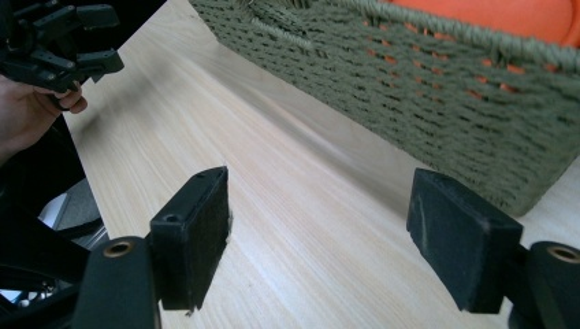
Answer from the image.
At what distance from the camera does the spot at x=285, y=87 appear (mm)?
307mm
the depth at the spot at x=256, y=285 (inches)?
8.9in
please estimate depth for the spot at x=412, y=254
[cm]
19.0cm
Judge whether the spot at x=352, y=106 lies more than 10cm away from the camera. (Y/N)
Y
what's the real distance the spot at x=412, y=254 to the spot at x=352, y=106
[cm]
11.4cm
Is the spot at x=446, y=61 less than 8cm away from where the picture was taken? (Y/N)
N
